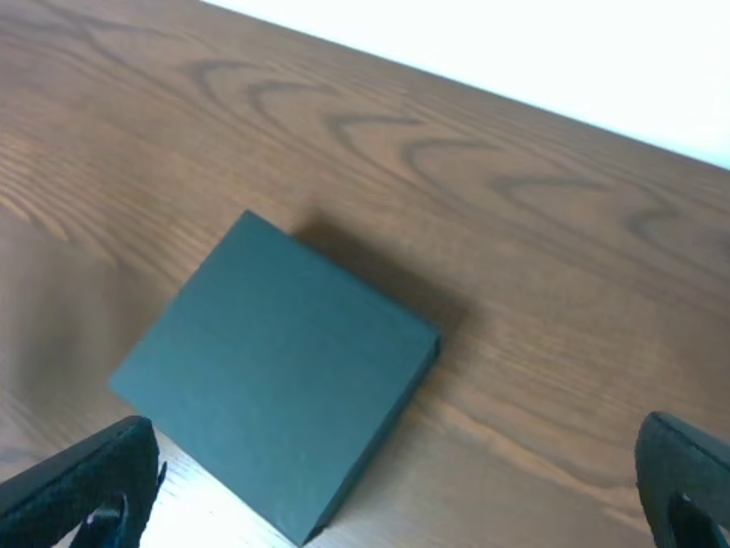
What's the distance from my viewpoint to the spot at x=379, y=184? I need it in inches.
I'd say 20.6 inches.

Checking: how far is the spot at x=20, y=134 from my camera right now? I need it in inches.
Maybe 24.4 inches.

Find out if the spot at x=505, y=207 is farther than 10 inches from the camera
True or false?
True.

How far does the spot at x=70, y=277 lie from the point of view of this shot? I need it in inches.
I'd estimate 21.2 inches.

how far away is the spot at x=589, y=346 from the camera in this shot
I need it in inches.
The depth is 17.1 inches.

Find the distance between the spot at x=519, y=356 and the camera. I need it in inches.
About 17.4 inches.

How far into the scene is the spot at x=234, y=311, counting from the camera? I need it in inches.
16.0 inches, roughly.

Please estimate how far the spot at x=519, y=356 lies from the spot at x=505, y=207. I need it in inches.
approx 6.0 inches

